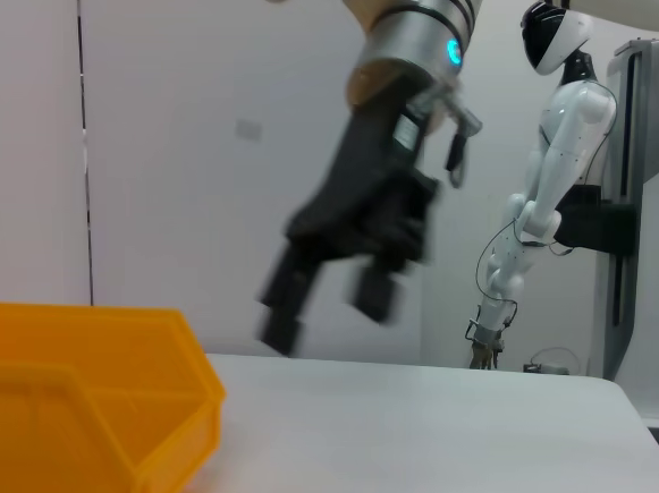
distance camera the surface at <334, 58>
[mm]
Its depth is about 780 mm.

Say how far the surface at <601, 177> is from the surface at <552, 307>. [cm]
Just about 51.3 cm.

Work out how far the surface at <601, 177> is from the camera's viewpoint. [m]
That's 2.003 m.

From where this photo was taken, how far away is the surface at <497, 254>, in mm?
1969 mm from the camera.

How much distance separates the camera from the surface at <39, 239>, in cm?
Close to 74.7 cm.

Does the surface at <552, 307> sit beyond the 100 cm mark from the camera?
yes

